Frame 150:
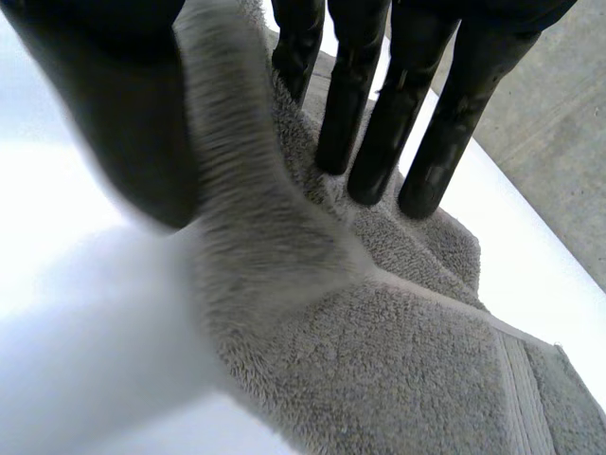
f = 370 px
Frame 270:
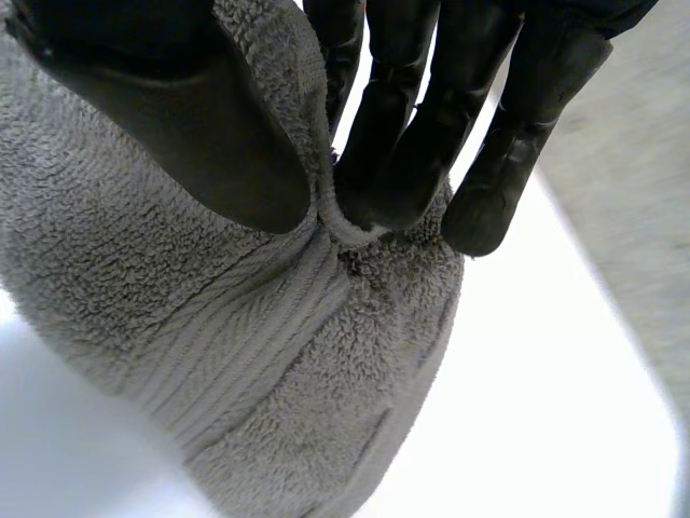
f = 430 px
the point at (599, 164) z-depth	54.9 centimetres
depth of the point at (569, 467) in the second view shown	40.0 centimetres
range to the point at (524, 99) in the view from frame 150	60.1 centimetres
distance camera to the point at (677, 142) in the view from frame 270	49.0 centimetres
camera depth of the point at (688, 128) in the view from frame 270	48.1 centimetres
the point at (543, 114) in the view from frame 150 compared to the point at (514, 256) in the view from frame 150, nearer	the point at (514, 256) in the view from frame 150
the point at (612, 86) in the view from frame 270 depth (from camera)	51.8 centimetres
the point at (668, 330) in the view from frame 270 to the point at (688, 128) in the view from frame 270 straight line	25.1 centimetres
